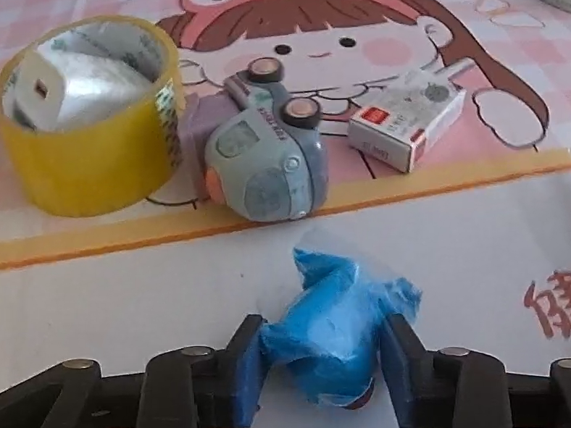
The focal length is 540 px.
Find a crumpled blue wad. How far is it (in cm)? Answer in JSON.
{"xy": [330, 320], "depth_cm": 13.2}
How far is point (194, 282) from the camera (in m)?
0.181
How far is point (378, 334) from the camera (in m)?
0.134
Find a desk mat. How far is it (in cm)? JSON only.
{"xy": [48, 320], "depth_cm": 16.6}
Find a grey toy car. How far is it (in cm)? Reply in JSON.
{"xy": [266, 161], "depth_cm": 17.5}
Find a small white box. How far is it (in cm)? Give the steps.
Pixel: (407, 126)
Edge pixels: (379, 93), (436, 142)
Span in the image = √((436 - 379)² + (142 - 93)²) = 75 px
True span ≈ 3.3 cm
Distance from the camera = focal length × true span / span in the image = 540 × 3.3 / 75 = 23.8 cm
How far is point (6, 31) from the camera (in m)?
0.304
